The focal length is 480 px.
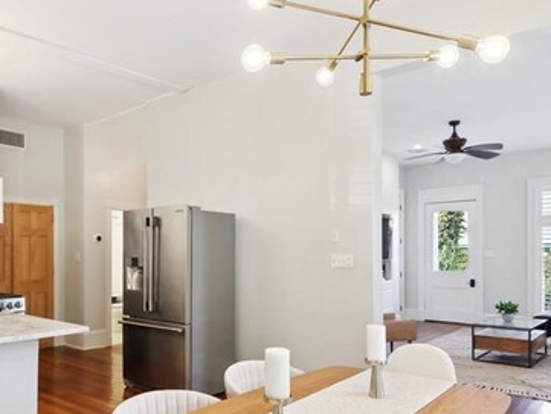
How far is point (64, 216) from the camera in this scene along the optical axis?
652cm

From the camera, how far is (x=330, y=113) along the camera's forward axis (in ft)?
13.7

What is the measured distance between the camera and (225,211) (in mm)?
4806

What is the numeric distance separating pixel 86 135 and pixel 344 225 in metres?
3.99

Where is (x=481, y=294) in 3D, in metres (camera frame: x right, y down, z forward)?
(3.54, 1.54, 8.55)

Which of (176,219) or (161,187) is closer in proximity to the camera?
(176,219)

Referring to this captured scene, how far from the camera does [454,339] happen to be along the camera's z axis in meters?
7.29

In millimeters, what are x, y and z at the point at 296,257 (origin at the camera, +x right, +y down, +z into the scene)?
(180, 458, 4269)

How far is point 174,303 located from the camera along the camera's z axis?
415 cm

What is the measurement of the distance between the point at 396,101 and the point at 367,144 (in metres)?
2.18

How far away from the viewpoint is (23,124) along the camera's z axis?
618 centimetres

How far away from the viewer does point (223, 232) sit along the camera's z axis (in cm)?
449

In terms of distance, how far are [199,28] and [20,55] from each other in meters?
1.66

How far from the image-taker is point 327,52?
426cm

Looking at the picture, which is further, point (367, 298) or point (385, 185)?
point (385, 185)

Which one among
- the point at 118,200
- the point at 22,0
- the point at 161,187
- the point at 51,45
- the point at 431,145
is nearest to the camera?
the point at 22,0

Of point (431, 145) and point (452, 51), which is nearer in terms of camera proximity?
point (452, 51)

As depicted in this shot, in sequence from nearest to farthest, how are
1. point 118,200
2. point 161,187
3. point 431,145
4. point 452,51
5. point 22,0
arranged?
point 452,51, point 22,0, point 161,187, point 118,200, point 431,145

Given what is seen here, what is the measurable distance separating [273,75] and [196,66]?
2.42ft

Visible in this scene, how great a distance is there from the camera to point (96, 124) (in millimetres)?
6268

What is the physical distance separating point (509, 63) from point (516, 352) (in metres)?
3.11

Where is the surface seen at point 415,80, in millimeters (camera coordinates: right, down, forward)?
(1405, -1264, 5168)

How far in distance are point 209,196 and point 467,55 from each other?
2661 millimetres
